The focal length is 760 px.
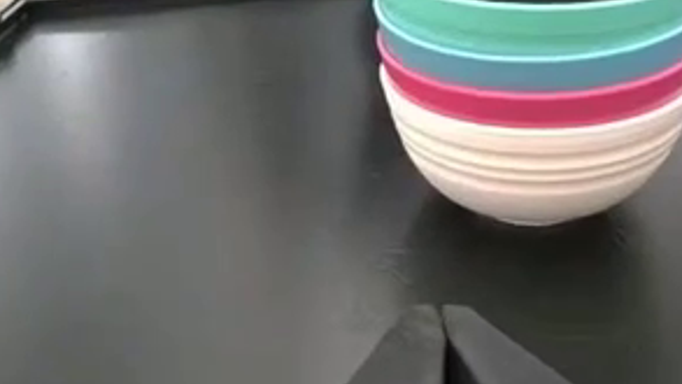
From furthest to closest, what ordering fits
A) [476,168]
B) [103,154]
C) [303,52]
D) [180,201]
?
[303,52] → [103,154] → [180,201] → [476,168]

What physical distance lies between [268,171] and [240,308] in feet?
0.402

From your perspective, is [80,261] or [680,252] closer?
[680,252]

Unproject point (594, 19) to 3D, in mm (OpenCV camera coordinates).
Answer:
(94, -63, 275)

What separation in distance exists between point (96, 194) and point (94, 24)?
0.311m

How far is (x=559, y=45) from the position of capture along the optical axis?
0.282 m

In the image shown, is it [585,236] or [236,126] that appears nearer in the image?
[585,236]

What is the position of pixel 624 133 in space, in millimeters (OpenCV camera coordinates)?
(117, -24, 307)

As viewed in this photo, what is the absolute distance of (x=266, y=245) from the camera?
1.261 ft

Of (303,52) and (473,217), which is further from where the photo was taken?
(303,52)

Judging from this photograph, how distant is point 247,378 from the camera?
307 millimetres

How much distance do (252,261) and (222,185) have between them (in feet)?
0.269

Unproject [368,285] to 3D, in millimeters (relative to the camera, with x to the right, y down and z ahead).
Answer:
(13, 43, 349)

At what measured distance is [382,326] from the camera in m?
0.323

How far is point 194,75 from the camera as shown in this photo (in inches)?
22.82

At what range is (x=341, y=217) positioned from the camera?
397mm

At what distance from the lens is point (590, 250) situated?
13.81 inches

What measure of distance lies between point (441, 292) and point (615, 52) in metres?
0.127

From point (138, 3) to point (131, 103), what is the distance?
0.238 metres

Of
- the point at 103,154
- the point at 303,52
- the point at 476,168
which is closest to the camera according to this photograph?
the point at 476,168

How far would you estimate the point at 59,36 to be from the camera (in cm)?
68.9

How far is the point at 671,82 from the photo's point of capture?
0.999ft

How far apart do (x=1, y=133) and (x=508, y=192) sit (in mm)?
373
